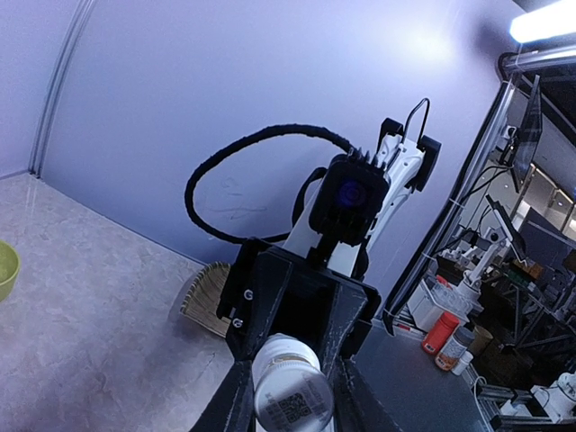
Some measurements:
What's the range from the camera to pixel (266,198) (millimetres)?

704 mm

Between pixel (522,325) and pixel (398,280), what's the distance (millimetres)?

3477 mm

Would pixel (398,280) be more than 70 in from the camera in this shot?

no

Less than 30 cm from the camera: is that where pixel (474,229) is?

no

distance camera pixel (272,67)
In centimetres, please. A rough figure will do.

62 cm

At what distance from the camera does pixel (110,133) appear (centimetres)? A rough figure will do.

66 cm

